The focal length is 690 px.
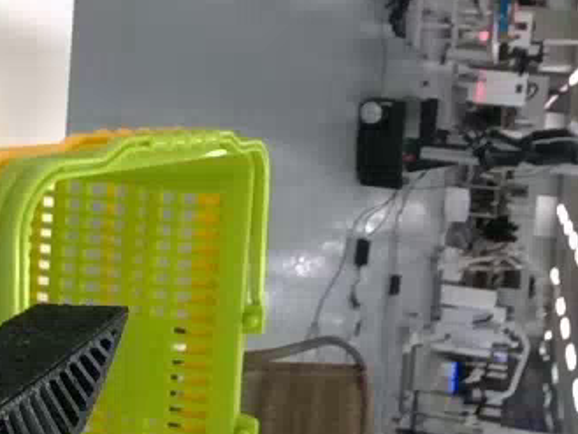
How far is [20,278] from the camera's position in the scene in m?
0.286

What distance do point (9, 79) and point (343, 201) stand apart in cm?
391.9

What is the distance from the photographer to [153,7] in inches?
85.67

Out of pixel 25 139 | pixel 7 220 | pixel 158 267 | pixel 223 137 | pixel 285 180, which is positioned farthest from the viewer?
pixel 285 180

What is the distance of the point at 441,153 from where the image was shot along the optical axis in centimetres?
458.3

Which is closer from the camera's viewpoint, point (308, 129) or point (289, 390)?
point (289, 390)

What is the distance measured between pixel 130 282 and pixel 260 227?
4.11 inches

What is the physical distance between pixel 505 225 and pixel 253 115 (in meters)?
5.595

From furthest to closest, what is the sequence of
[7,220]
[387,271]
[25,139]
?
[387,271]
[25,139]
[7,220]

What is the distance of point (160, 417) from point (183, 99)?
76.58 inches

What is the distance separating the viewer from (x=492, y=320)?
24.361 feet

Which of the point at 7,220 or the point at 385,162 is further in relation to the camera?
the point at 385,162

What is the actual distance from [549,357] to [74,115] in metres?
7.549

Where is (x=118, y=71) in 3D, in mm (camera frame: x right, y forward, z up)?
(-490, 2033, 425)

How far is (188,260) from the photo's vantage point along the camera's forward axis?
0.522m

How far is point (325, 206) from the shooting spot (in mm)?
4085

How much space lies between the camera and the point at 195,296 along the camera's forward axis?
1.720 feet

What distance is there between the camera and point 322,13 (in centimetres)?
367.3

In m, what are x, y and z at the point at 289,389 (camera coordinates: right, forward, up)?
(0.006, 2.017, -0.477)

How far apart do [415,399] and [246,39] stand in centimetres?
595.3

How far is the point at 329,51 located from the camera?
3.843m

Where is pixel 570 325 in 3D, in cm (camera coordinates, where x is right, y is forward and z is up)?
(333.2, 805.9, -130.2)
